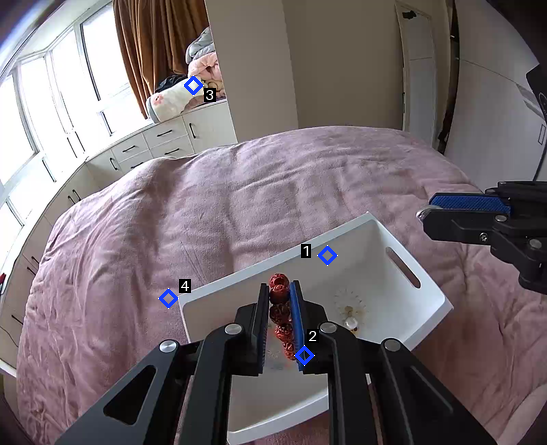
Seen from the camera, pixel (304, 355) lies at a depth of 70 mm.
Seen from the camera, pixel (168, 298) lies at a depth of 324 mm.
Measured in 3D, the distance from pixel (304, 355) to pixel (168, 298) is 330 mm.
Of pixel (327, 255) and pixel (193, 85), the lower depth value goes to pixel (327, 255).
